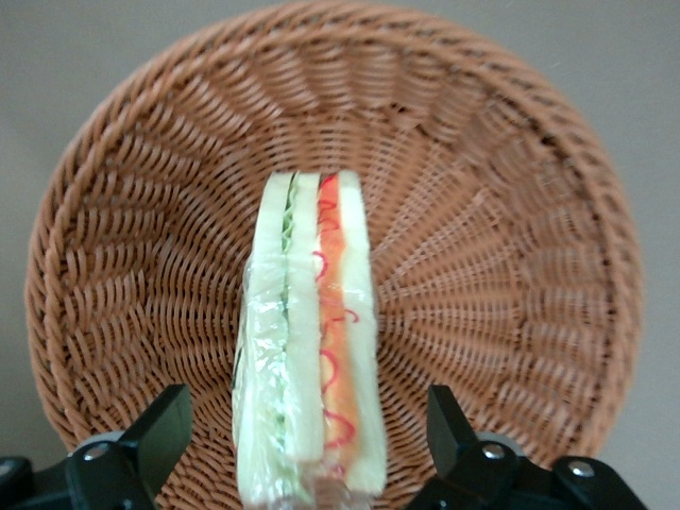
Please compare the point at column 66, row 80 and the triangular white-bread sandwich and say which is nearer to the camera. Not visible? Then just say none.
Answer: The point at column 66, row 80 and the triangular white-bread sandwich differ in depth, and the closer of them is the triangular white-bread sandwich.
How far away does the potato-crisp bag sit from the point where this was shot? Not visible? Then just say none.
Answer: none
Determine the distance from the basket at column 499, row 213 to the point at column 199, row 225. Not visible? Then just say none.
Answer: The segment joining the basket at column 499, row 213 and the point at column 199, row 225 has a length of 16.9 centimetres.
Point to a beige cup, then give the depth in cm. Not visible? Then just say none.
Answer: none
